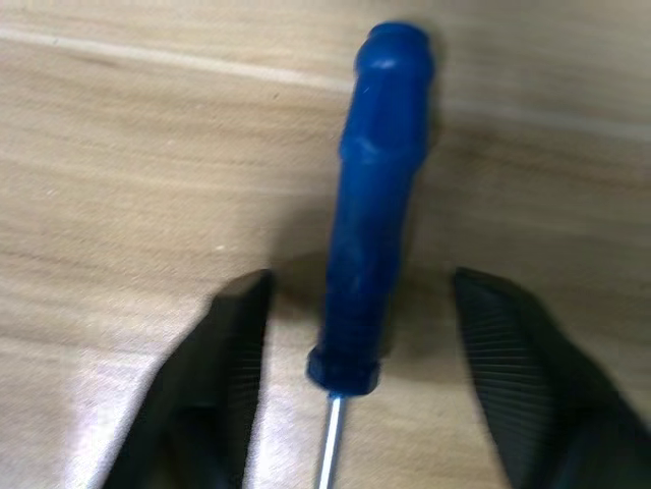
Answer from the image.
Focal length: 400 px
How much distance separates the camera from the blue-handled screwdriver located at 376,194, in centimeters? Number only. 8.6
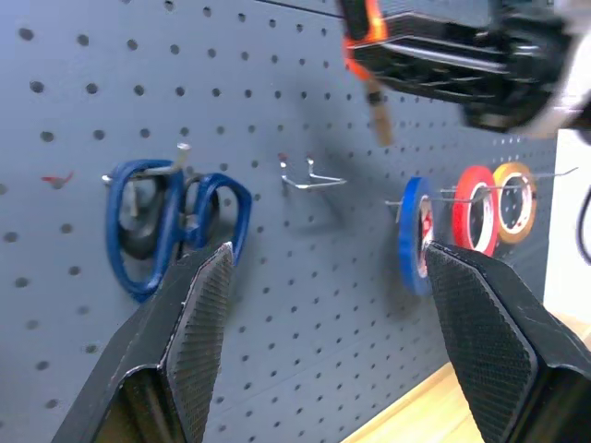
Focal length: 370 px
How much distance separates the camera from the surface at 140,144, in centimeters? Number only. 20.9
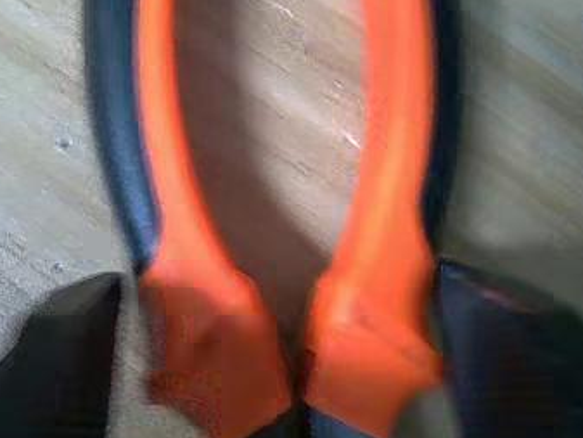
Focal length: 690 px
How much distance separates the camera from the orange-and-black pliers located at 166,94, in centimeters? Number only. 9.3
